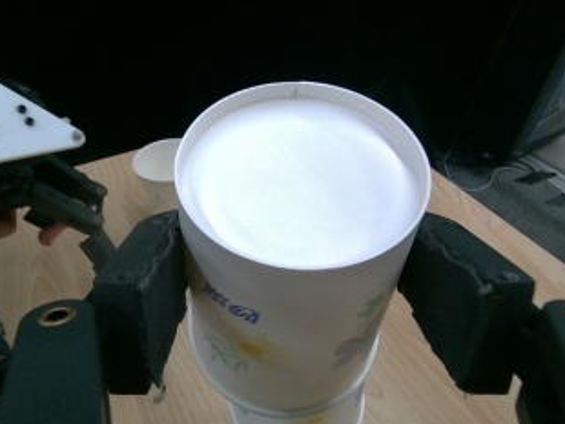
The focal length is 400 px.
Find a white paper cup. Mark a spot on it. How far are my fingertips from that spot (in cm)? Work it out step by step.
Where the fingertips would meet: at (292, 241), depth ≈ 11.2 cm
White paper cup: at (303, 173), depth ≈ 8.4 cm
Ahead = object depth − fingertip depth = 8.4 − 11.2 = -2.8 cm
Right of the fingertips ≈ 0.0 cm
Down from the fingertips ≈ -1.6 cm
Straight-line distance = √(ahead² + right² + down²) = √((-2.8)² + 0.0² + (-1.6)²) = 3.2 cm
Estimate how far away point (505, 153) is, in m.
1.61
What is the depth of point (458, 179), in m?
1.62
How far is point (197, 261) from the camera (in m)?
0.08
